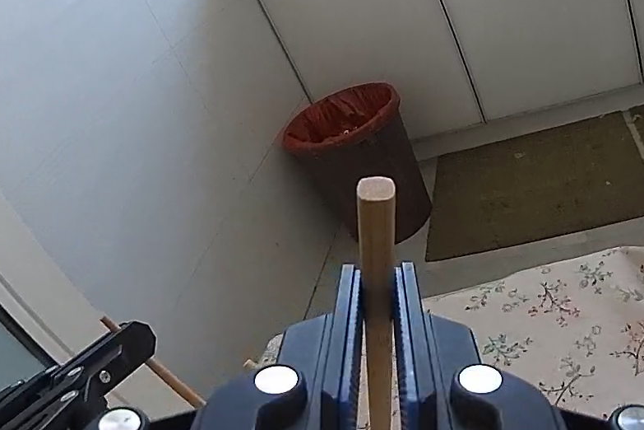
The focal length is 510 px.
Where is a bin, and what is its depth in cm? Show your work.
Location: (371, 135)
Endpoints: (313, 182), (413, 153)
Size in the image = √((413 - 313)² + (182 - 153)²) = 104 px
Real size ≈ 21.6 cm
Distance from the camera = focal length × real size / size in the image = 510 × 21.6 / 104 = 105.9 cm
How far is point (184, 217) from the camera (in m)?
0.782
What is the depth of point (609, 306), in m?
0.459
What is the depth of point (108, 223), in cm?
63.4
